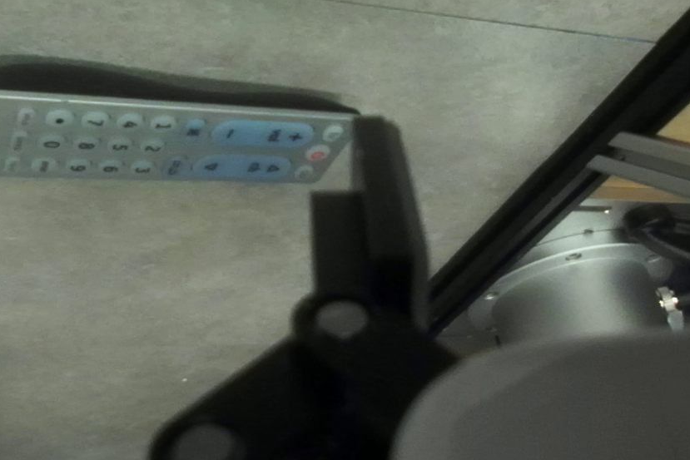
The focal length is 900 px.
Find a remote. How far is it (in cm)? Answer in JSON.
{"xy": [47, 120], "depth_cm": 30.4}
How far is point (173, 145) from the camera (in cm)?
33.1
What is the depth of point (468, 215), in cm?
47.0
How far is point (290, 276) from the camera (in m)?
0.498
